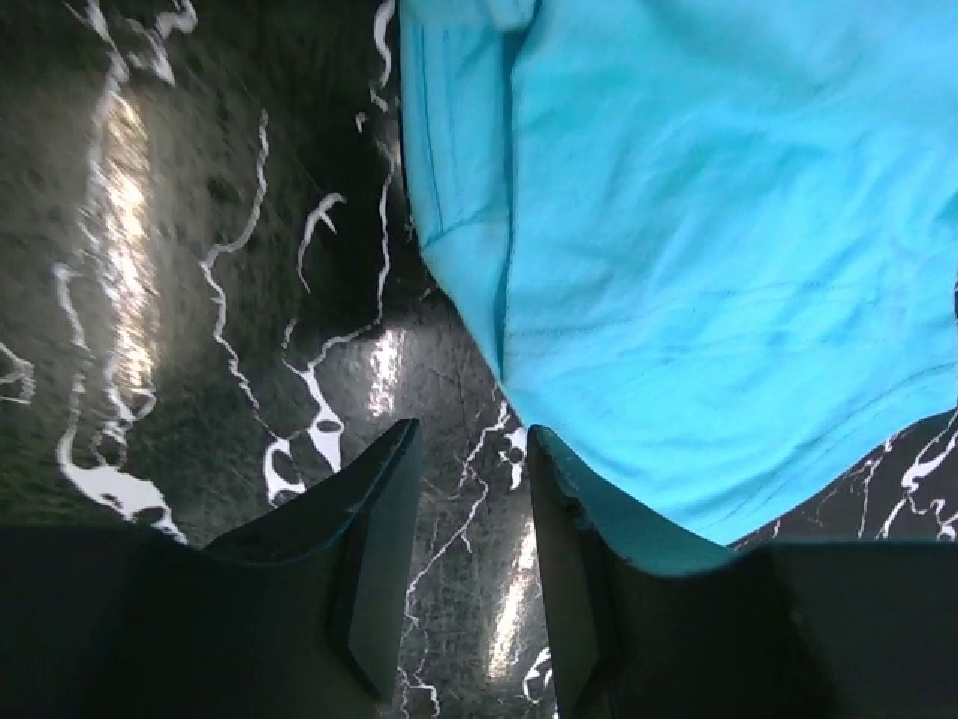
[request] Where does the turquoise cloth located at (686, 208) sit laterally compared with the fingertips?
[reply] Maybe 6 centimeters to the right.
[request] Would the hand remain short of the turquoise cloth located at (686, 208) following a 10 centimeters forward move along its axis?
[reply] No.
